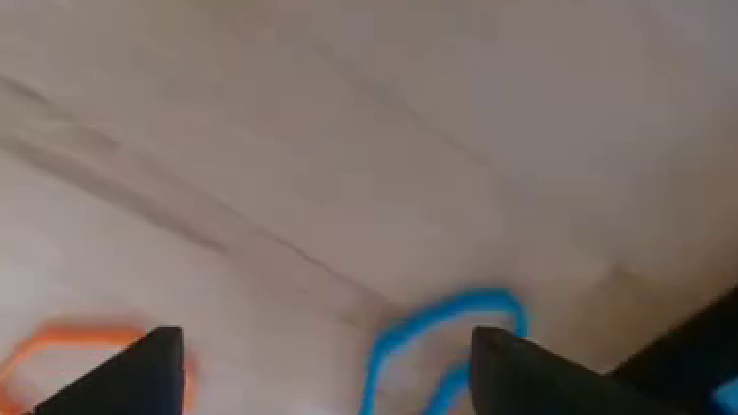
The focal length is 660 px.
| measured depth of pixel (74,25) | 138 mm |
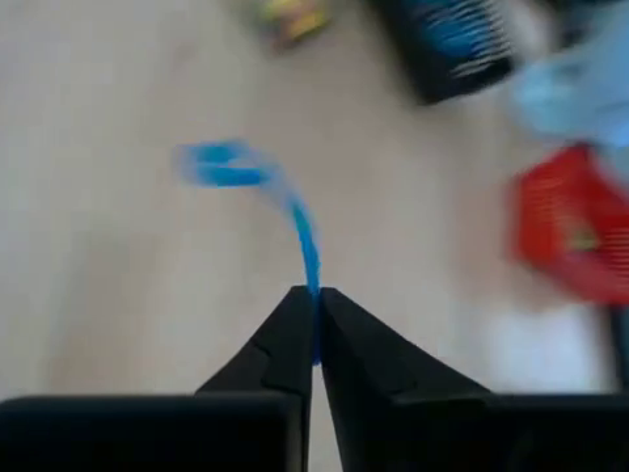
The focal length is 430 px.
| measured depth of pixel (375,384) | 65 mm |
